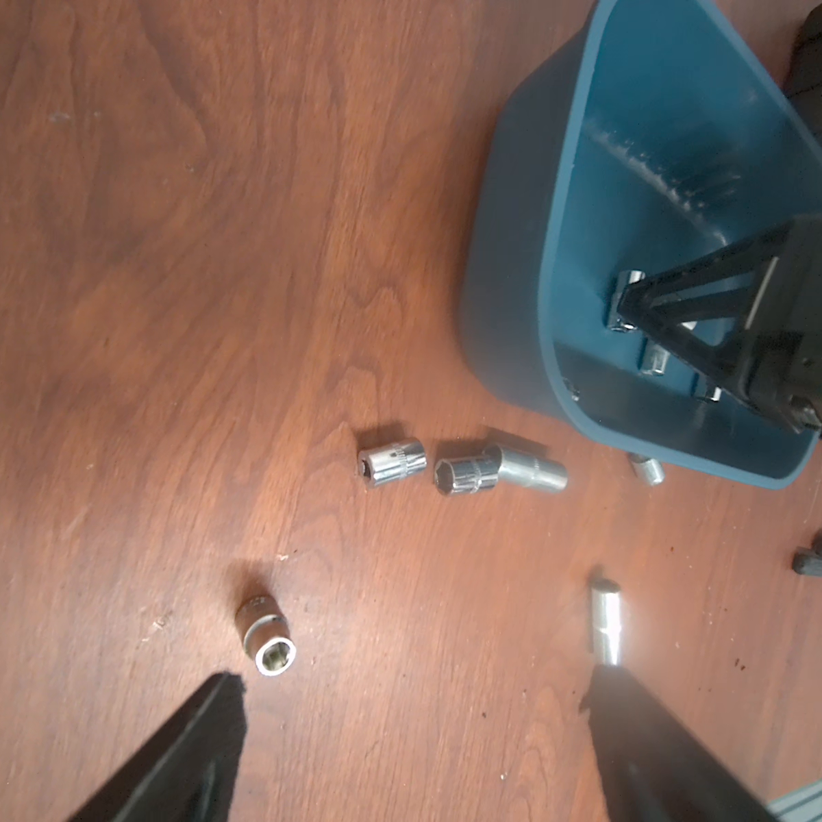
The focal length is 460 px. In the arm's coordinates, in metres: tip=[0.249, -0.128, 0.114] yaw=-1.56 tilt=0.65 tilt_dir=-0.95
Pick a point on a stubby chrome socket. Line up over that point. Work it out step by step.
Stubby chrome socket: pixel (533, 472)
Where the gripper would land: (284, 525)
Gap right in the picture: about 0.119 m
Gap up in the picture: about 0.008 m
Picture right, in the arm's axes = (cos(yaw), sin(yaw)) = (cos(-1.56), sin(-1.56)) = (0.011, -1.000)
Picture up, in the arm's axes = (-sin(yaw), cos(yaw)) = (1.000, 0.011)
Move = gap right * picture right + gap up * picture up = 0.119 * (0.011, -1.000) + 0.008 * (1.000, 0.011) = (0.009, -0.119) m
New position = tip + move = (0.249, -0.128) + (0.009, -0.119) = (0.258, -0.247) m
Distance to move = sqrt(0.009^2 + (-0.119)^2) = 0.119 m
Lined up to begin with (within 0.02 m)? 0.119 >= 0.02, so no
